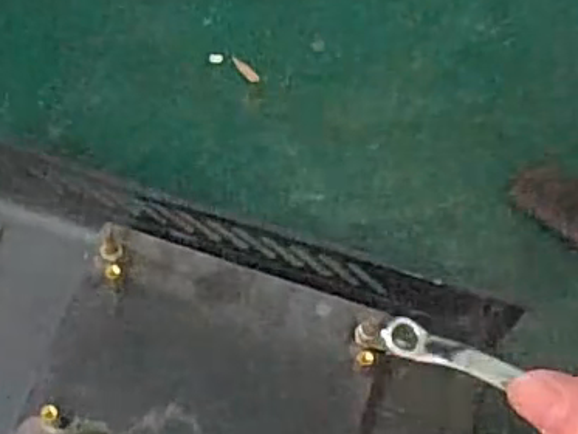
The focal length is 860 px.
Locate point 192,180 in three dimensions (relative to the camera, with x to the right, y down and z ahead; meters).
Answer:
(-0.042, -0.016, 0.375)

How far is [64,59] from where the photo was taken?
1.380 ft

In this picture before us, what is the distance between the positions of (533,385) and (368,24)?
23.9 centimetres

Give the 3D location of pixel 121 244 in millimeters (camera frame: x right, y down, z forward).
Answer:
(-56, 9, 285)

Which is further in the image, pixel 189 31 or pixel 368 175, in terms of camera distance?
pixel 189 31

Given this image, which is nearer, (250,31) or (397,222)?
(397,222)

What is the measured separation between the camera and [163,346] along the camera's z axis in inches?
10.74

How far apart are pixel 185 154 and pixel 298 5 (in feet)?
0.378

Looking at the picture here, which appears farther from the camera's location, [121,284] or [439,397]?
[439,397]

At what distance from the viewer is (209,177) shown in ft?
1.240

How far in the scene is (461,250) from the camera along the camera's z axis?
356 mm

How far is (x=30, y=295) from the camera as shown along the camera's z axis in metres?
0.312

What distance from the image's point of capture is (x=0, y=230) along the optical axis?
321 mm

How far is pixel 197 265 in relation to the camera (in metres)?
0.286

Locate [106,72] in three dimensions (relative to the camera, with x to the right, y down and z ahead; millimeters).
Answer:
(-90, -71, 416)

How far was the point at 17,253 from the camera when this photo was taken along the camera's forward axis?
31.8cm

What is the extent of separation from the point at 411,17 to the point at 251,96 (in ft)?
0.314

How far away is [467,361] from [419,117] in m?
0.166

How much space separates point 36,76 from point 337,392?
0.233 meters

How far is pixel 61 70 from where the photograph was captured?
1.365 ft

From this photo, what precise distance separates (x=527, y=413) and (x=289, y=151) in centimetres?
17.6

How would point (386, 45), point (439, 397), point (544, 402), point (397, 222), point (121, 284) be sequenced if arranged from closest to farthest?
point (544, 402) → point (121, 284) → point (439, 397) → point (397, 222) → point (386, 45)

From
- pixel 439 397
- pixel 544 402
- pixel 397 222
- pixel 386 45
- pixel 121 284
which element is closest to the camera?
pixel 544 402
